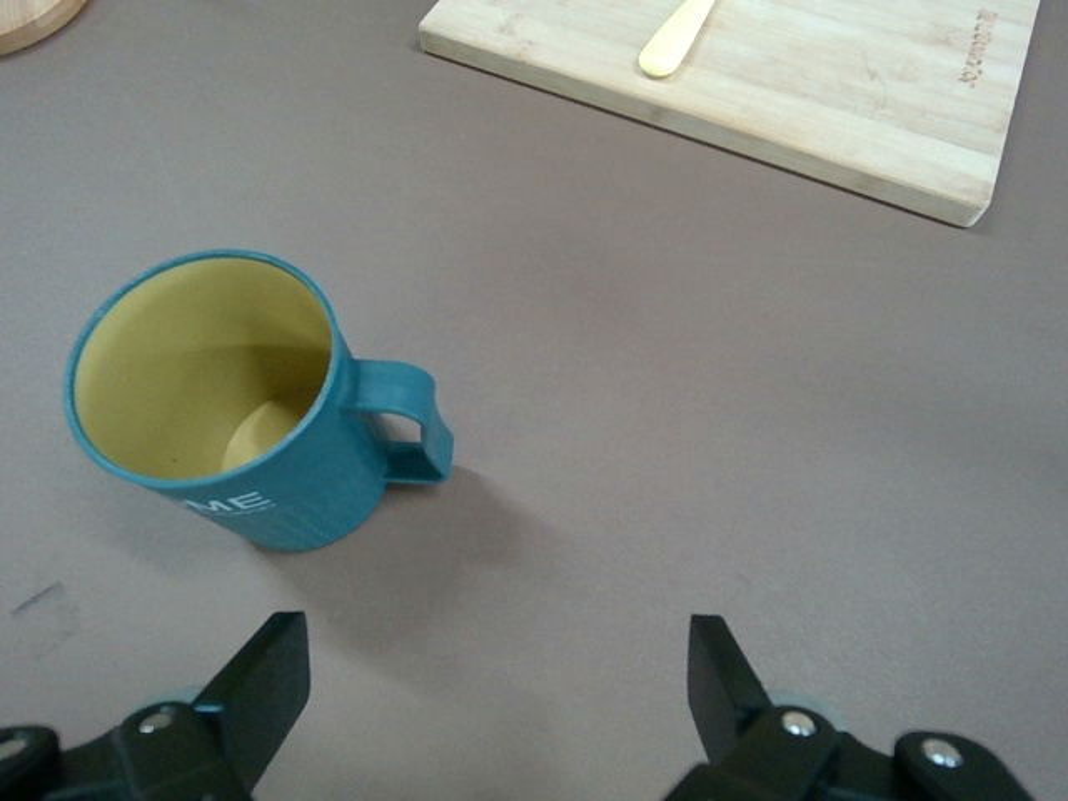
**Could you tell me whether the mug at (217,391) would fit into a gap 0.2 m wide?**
yes

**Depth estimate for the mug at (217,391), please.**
I'd say 265 mm.

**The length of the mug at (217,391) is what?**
Somewhere around 130 mm.

